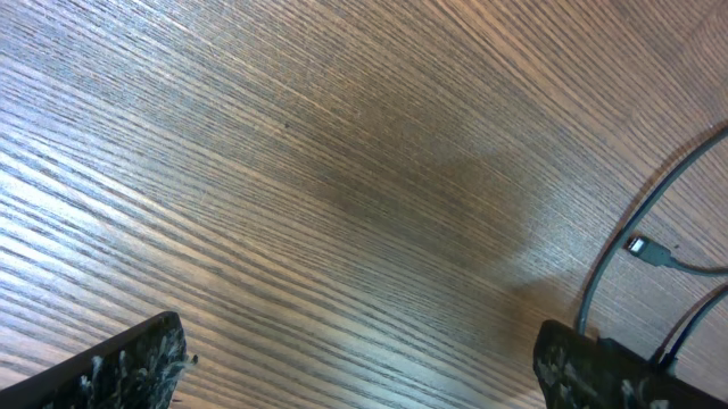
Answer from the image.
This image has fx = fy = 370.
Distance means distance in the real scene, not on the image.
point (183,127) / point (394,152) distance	8 centimetres
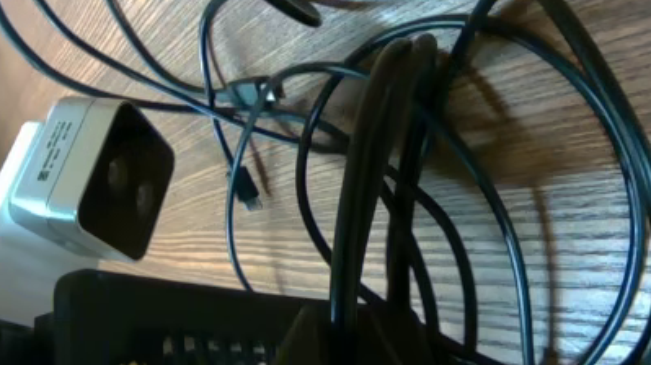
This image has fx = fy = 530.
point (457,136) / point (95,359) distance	11 centimetres
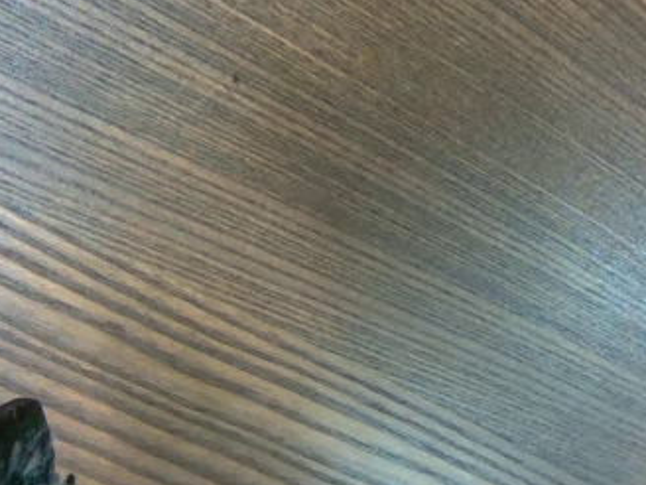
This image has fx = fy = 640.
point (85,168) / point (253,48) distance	5 centimetres
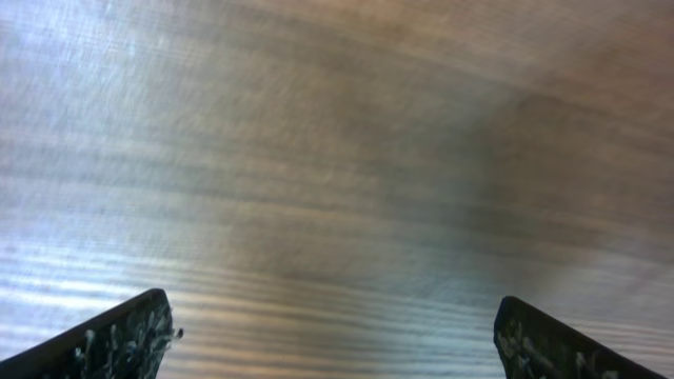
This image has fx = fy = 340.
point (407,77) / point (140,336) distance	14 centimetres
